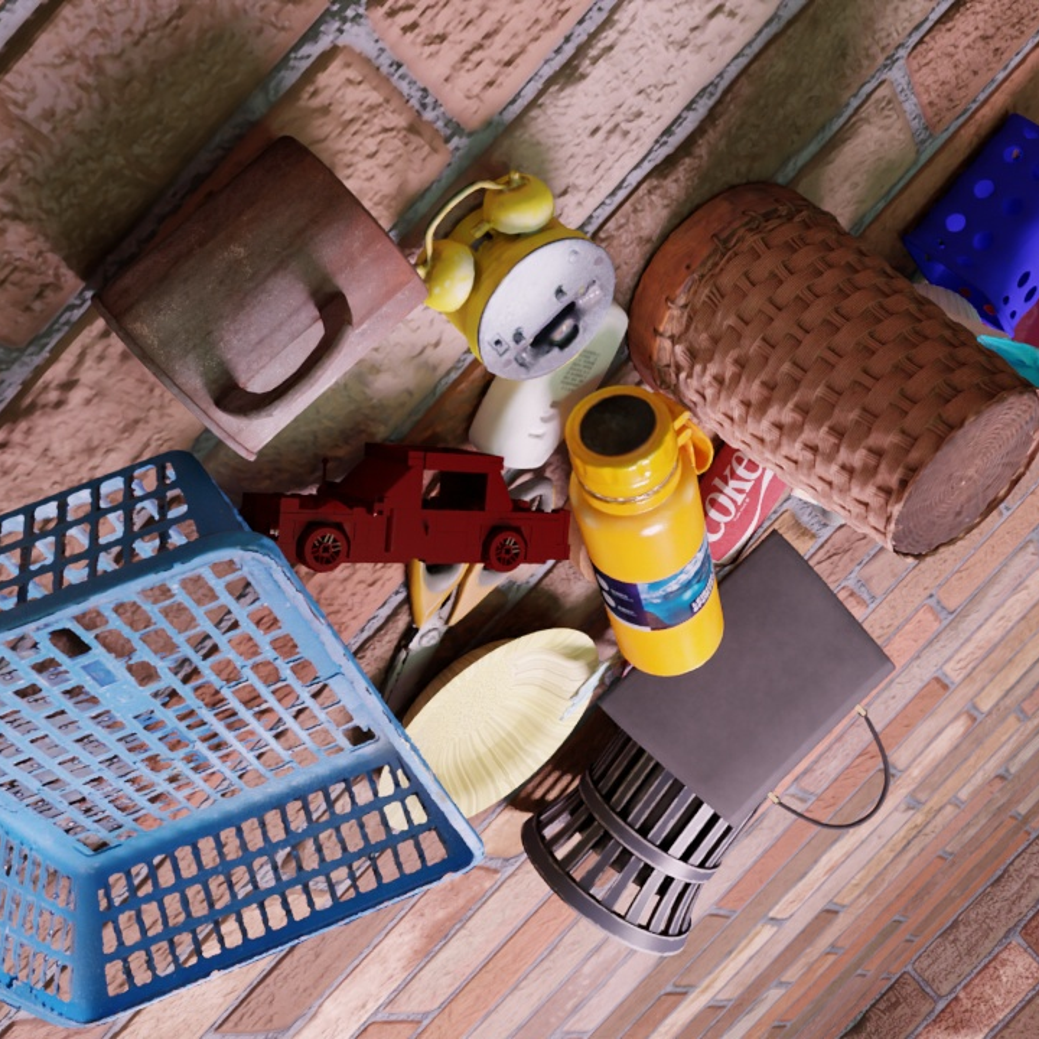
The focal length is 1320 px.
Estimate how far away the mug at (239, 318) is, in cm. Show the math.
Opposite edges: (165, 386), (363, 203)
True size parallel to the image plane ≈ 10.9 cm
Apparent size = √((363 − 165)² + (386 − 203)²) = 270 px
Distance = focal length × true size / apparent size = 1320 × 10.9 / 270 = 53.3 cm
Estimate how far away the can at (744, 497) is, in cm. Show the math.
Opposite edges: (775, 474), (711, 555)
True size parallel to the image plane ≈ 7.4 cm
Apparent size = √((775 − 711)² + (555 − 474)²) = 103 px
Distance = focal length × true size / apparent size = 1320 × 7.4 / 103 = 94.8 cm
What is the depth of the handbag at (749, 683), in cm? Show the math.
Opposite edges: (836, 595), (665, 768)
True size parallel to the image plane ≈ 17.5 cm
Apparent size = √((836 − 665)² + (768 − 595)²) = 243 px
Distance = focal length × true size / apparent size = 1320 × 17.5 / 243 = 95.1 cm
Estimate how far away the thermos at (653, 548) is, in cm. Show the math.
Opposite edges: (635, 386), (653, 674)
True size parallel to the image plane ≈ 18.0 cm
Apparent size = √((653 − 635)² + (674 − 386)²) = 289 px
Distance = focal length × true size / apparent size = 1320 × 18.0 / 289 = 82.2 cm
